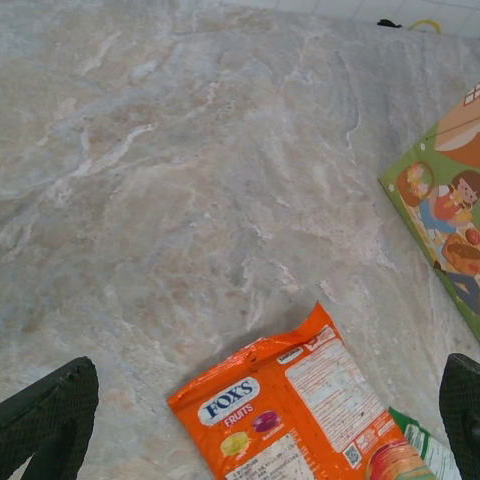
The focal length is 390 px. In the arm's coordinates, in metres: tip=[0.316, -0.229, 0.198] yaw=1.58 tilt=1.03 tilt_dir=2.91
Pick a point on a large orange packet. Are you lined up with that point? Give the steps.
Large orange packet: at (288, 409)
Where the gripper would land if it went straight down: (163, 428)
Error right in the picture ~ 0.076 m
Error up in the picture ~ 0.010 m
Picture right, in the arm's axes = (cos(yaw), sin(yaw)) = (cos(1.58), sin(1.58)) = (-0.009, 1.000)
Picture up, in the arm's axes = (-sin(yaw), cos(yaw)) = (-1.000, -0.009)
Move = error right * picture right + error up * picture up = 0.076 * (-0.009, 1.000) + 0.010 * (-1.000, -0.009) = (-0.011, 0.076) m
New position = tip + move = (0.316, -0.229) + (-0.011, 0.076) = (0.305, -0.153) m
Length of the move = sqrt((-0.011)**2 + 0.076**2) = 0.077 m
Lined up (within 0.02 m)? 0.077 >= 0.02, so no
